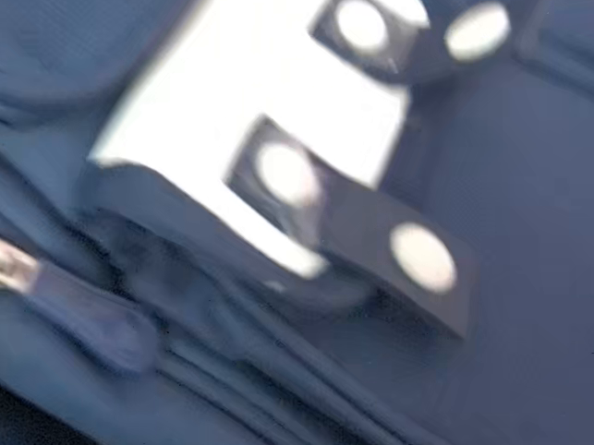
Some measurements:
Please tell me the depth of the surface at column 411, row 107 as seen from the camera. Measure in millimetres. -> 179 millimetres
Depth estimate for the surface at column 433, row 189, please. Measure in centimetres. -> 17.6 centimetres
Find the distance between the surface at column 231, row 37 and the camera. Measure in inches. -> 6.0 inches
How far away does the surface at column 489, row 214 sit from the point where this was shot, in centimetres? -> 18.2 centimetres
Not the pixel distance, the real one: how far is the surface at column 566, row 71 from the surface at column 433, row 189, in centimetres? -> 6.9 centimetres
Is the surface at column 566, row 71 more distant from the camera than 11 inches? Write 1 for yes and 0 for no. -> 0
